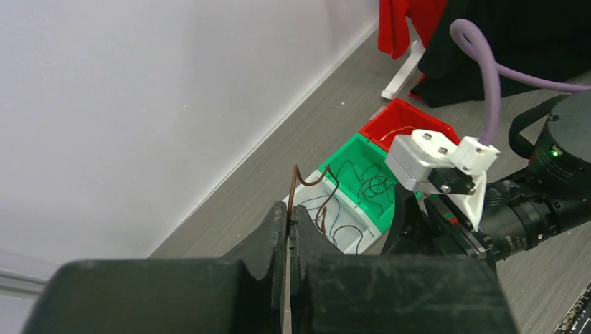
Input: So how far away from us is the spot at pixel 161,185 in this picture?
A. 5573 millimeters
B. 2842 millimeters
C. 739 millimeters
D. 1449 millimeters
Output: C. 739 millimeters
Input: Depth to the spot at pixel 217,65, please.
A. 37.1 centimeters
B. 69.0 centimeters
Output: B. 69.0 centimeters
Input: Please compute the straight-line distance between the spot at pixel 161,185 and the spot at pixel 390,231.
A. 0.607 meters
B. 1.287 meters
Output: A. 0.607 meters
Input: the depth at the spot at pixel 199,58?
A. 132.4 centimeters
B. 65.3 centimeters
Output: B. 65.3 centimeters
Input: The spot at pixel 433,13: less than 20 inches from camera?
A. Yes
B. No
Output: B. No
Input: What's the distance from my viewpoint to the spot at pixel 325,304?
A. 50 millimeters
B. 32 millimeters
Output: B. 32 millimeters
